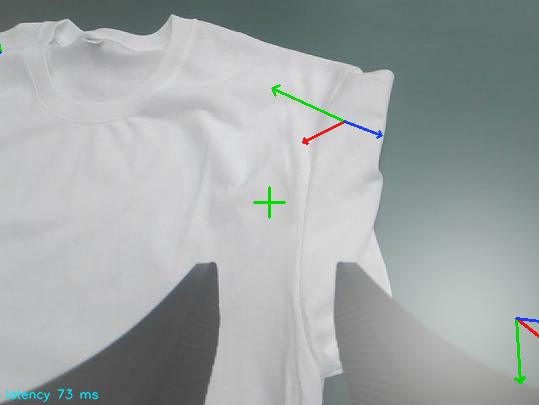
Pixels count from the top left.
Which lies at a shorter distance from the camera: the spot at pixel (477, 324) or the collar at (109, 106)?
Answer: the spot at pixel (477, 324)
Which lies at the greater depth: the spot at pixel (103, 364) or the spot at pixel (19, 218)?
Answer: the spot at pixel (19, 218)
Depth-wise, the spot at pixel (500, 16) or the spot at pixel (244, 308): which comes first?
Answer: the spot at pixel (244, 308)
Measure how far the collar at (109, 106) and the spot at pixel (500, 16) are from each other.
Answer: 36.0 centimeters
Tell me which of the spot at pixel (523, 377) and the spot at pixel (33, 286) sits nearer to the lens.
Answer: the spot at pixel (523, 377)
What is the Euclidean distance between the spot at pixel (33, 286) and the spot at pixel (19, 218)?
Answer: 6.4 centimeters
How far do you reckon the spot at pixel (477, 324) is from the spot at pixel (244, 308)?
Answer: 15.2 centimeters
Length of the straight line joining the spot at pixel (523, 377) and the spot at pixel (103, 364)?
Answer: 27.0 centimeters
